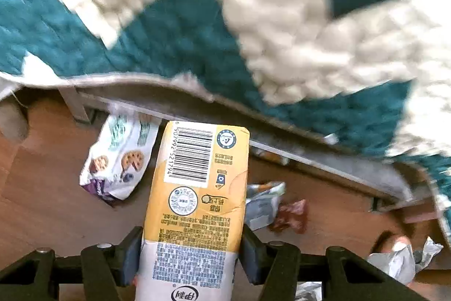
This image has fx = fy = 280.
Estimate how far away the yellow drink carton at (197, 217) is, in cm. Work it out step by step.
Physical size: about 4.2 cm
Opposite edges: (146, 211), (243, 224)
Size in the image = sqrt((243 - 146)^2 + (224 - 211)^2) = 98 px
Depth = focal length * physical size / size in the image = 280 * 4.2 / 98 = 12.0 cm
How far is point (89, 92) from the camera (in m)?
0.318
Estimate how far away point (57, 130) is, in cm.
40.5
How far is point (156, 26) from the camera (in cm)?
15.0
